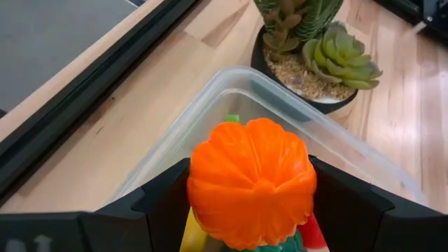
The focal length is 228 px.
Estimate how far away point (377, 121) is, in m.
0.273
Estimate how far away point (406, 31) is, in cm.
38.6
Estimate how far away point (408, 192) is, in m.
0.154
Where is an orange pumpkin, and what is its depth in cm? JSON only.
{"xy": [250, 180], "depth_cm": 7.8}
